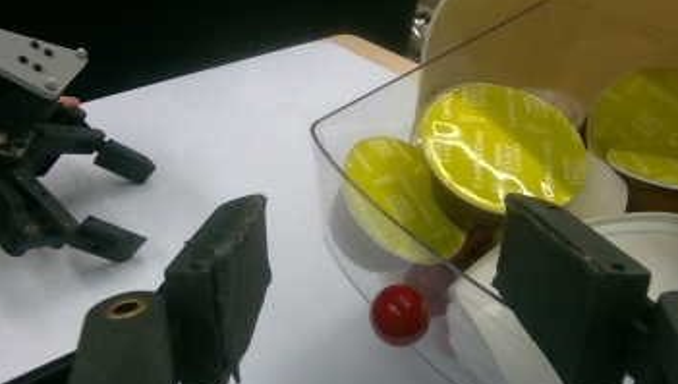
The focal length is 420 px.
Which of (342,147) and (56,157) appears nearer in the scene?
(342,147)

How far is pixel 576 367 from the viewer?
0.233 ft

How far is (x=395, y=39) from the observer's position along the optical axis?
5.080 ft

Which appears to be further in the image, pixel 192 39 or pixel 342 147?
pixel 192 39

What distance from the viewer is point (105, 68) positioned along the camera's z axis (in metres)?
0.89

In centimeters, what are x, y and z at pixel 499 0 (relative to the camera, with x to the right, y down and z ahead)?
(6.6, -7.8, 17.1)

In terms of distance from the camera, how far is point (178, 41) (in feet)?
3.17

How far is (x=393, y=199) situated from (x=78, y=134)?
0.26 meters

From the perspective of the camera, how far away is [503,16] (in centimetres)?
18.3

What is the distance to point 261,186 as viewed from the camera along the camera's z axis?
1.167 ft

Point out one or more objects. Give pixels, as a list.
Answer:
- clear drawer (348,251)

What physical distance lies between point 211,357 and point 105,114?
16.77 inches

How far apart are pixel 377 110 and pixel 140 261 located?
210 mm

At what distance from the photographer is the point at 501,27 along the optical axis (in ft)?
0.62

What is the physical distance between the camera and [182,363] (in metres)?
0.07

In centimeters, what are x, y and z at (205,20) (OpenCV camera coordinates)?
(-31.1, -40.2, 98.4)

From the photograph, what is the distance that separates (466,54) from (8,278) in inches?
12.04

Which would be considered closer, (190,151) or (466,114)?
(466,114)
